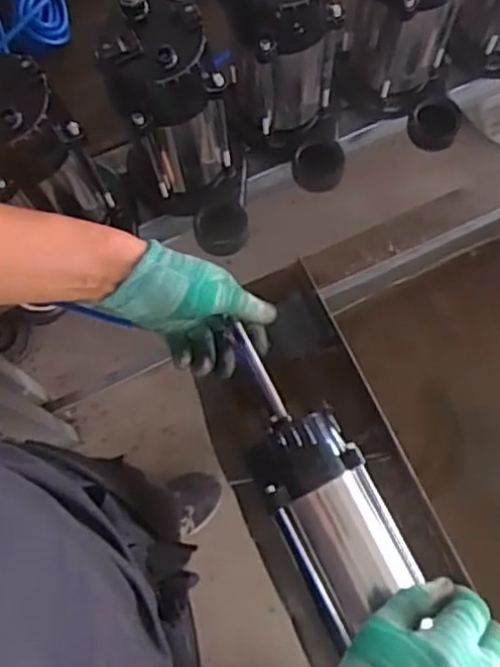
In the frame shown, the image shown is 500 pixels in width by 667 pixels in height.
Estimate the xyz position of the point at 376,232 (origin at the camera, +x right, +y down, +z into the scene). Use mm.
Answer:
(134, -108, 723)

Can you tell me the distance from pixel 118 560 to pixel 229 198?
1.276ft

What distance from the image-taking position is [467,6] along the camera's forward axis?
0.719 m

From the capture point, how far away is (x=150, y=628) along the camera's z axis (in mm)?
468

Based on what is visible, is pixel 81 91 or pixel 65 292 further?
pixel 81 91

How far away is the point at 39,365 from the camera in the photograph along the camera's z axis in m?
1.495

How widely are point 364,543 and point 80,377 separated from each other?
1.026 meters

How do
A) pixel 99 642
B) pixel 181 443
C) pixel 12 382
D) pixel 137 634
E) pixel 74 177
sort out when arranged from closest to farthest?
pixel 99 642 < pixel 137 634 < pixel 74 177 < pixel 12 382 < pixel 181 443

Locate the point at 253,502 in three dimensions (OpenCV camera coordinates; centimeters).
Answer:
(0.4, 15.6, 66.1)

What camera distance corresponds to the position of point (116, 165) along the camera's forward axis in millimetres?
757

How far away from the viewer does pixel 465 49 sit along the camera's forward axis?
2.502 feet

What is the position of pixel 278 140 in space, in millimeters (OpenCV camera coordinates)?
(31, -209, 734)

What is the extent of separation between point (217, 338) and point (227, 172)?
191 mm

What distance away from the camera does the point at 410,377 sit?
0.898 m

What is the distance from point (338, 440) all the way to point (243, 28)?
0.368 metres

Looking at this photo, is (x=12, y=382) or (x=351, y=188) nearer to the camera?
(x=12, y=382)

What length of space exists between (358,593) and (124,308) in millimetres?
303

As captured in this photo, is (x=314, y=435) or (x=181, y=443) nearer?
(x=314, y=435)

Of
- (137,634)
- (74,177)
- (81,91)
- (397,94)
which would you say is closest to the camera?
(137,634)

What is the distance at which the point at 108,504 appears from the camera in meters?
0.507

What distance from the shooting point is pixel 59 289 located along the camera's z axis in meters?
0.557

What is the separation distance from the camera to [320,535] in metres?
0.583

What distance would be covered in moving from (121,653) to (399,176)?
4.713ft
